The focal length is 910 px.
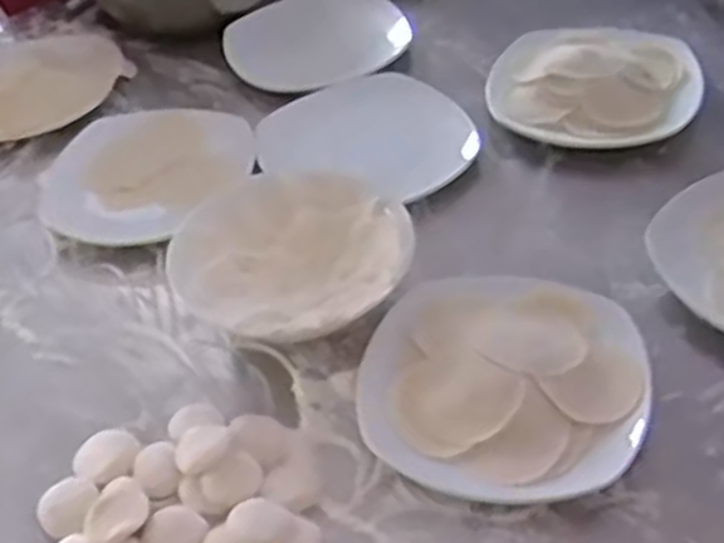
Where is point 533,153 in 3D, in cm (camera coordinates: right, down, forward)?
(15.3, -10.5, 81.0)

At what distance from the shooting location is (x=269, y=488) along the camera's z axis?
0.569 meters

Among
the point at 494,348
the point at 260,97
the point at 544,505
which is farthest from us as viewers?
the point at 260,97

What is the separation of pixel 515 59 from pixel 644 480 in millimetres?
458

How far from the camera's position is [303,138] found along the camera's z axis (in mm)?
875

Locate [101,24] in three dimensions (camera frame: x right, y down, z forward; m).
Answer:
(-0.310, -0.294, 1.076)

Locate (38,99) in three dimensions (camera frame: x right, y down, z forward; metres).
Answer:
(-0.328, -0.174, 0.915)

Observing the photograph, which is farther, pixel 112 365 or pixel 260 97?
pixel 260 97

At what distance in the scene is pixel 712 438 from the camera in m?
0.574

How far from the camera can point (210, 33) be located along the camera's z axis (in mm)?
1018

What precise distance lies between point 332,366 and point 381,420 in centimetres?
7.8

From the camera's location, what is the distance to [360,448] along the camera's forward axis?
585 mm

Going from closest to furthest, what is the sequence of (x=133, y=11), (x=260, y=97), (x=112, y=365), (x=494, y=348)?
(x=494, y=348) < (x=112, y=365) < (x=260, y=97) < (x=133, y=11)

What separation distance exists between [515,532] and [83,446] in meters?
0.284

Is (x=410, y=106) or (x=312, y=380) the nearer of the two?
(x=312, y=380)

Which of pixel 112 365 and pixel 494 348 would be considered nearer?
pixel 494 348

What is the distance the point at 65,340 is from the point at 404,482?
29.8cm

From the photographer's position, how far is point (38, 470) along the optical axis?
608mm

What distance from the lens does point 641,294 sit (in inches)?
26.26

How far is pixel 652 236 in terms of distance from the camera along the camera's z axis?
2.194 feet

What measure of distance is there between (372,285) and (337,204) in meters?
0.084

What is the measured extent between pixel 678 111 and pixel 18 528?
2.033ft

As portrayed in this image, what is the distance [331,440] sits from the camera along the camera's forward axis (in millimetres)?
595
